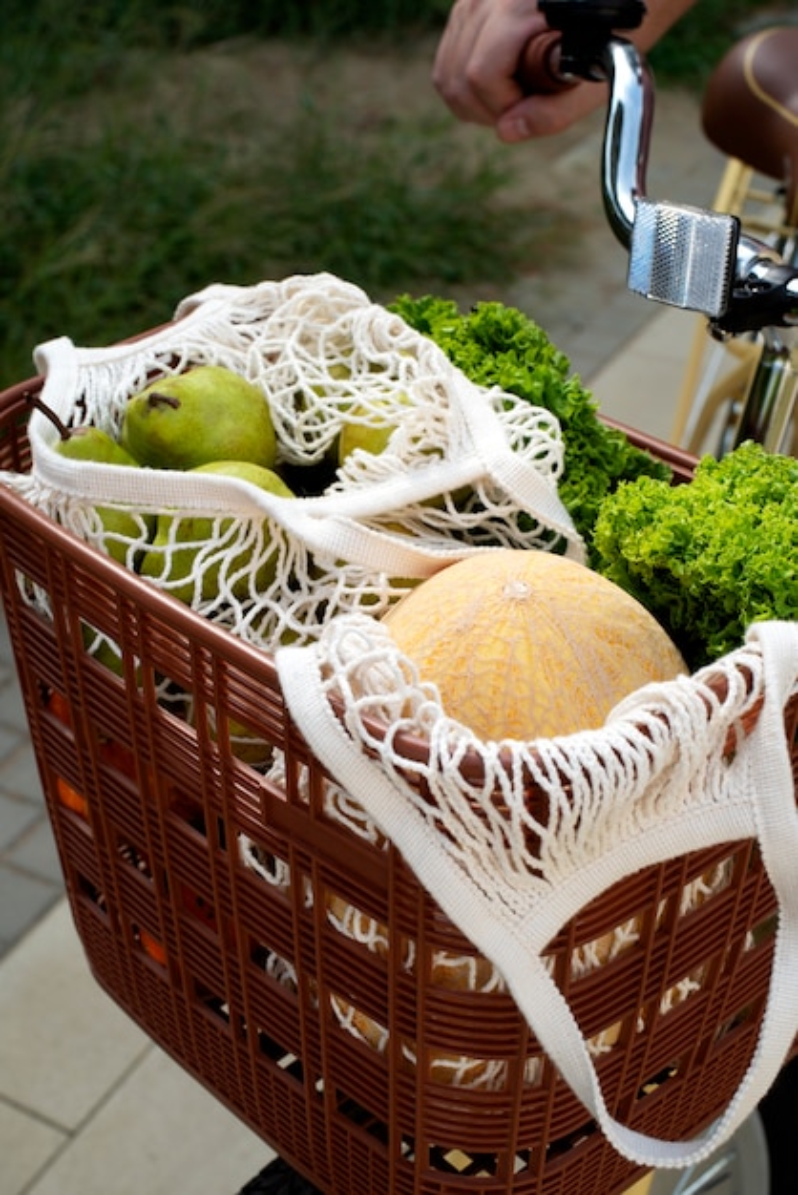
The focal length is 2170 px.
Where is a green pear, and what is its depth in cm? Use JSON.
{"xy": [199, 420], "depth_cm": 113.9}
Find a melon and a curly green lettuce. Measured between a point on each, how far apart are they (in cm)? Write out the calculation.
Melon: pixel (529, 644), depth ≈ 97.6 cm
Curly green lettuce: pixel (541, 386), depth ≈ 114.0 cm
Offset across the image ≈ 13.3 cm
Depth offset = 114.0 − 97.6 = 16.4 cm
Distance = √(offset across the image² + depth offset²) = √(13.3² + 16.4²) = 21.1 cm
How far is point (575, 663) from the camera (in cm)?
97.7
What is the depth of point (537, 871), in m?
0.91
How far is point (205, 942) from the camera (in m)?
1.09
